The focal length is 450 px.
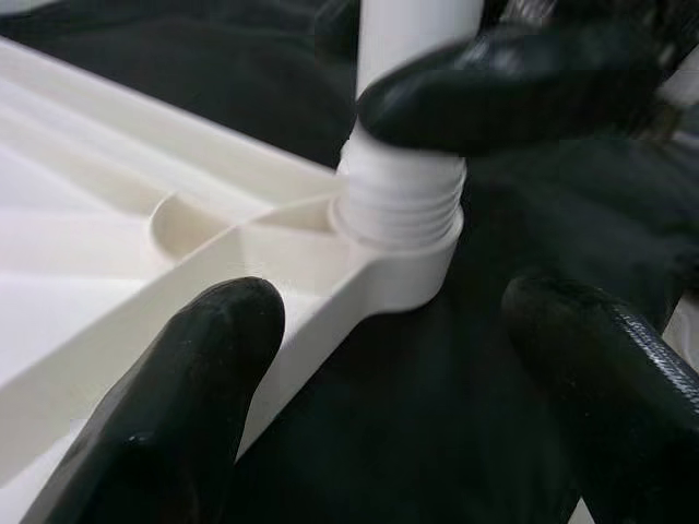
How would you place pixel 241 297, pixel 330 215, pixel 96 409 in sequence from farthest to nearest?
1. pixel 330 215
2. pixel 241 297
3. pixel 96 409

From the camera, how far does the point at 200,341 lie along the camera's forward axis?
2.67 inches

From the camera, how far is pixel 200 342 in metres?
0.068

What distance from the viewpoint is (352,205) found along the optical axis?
5.80 inches

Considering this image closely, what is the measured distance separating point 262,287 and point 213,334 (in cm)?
2.3

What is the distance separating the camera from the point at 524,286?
0.298 ft

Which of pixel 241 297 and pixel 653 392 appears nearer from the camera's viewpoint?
pixel 653 392

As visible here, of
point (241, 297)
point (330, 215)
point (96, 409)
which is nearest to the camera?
point (96, 409)

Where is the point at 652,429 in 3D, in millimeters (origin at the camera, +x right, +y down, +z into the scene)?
(40, 23, 58)

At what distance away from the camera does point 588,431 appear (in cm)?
6.7

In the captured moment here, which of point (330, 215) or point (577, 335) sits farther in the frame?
point (330, 215)

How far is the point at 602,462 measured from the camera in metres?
0.065

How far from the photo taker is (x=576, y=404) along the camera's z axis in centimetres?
7.1

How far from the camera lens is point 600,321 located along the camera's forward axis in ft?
0.233

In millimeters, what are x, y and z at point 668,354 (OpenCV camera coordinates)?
(46, 14, 63)

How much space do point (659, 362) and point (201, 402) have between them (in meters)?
0.065

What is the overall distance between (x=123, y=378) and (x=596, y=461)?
7.1 centimetres

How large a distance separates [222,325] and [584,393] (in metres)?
0.059

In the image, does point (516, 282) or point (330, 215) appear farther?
point (330, 215)

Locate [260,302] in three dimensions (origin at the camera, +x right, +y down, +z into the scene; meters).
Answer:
(-0.018, 0.009, 0.087)

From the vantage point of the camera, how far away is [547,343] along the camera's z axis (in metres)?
0.079
